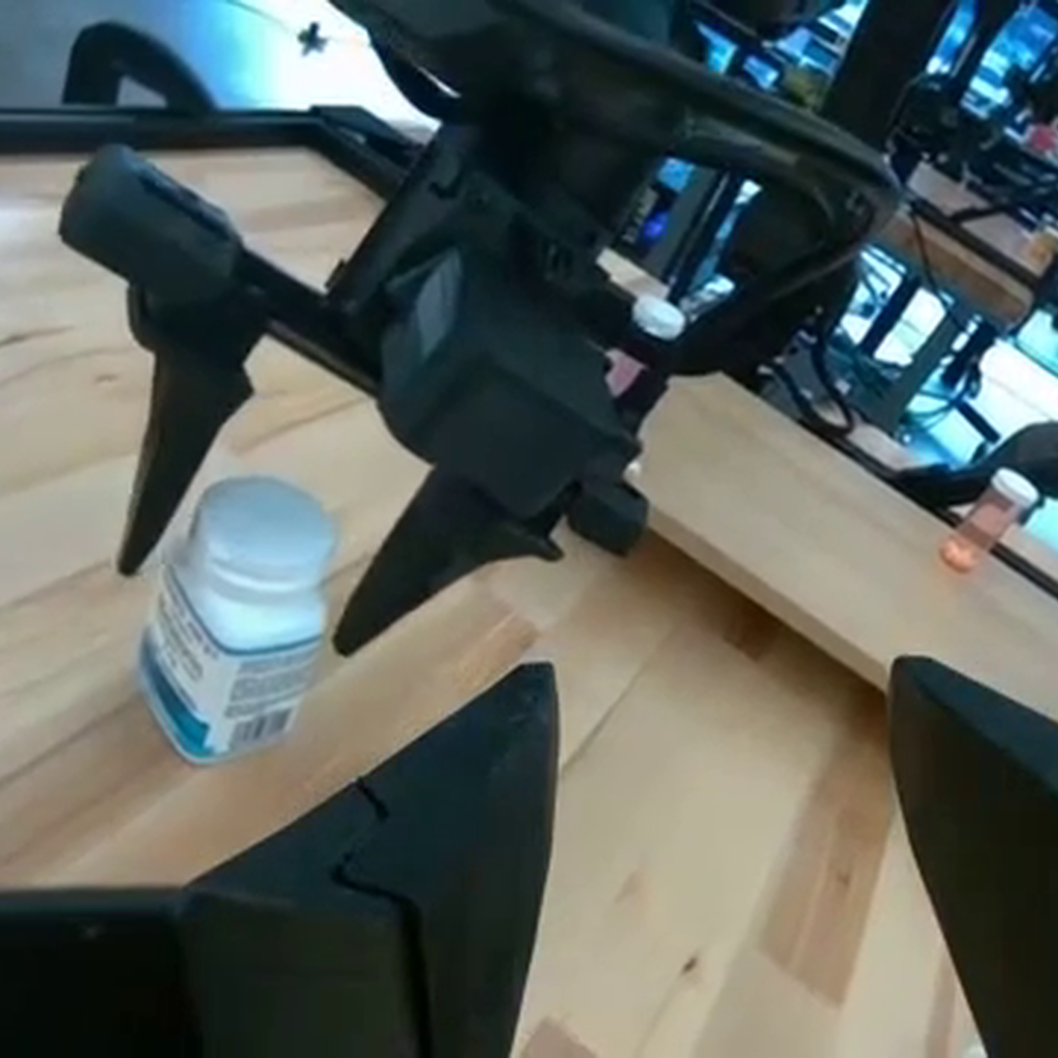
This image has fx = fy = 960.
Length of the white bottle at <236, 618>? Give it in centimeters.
9.3 cm

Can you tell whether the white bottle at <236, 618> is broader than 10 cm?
no

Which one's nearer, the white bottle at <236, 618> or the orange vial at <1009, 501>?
the white bottle

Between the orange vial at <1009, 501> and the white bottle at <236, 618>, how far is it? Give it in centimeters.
42.4 cm

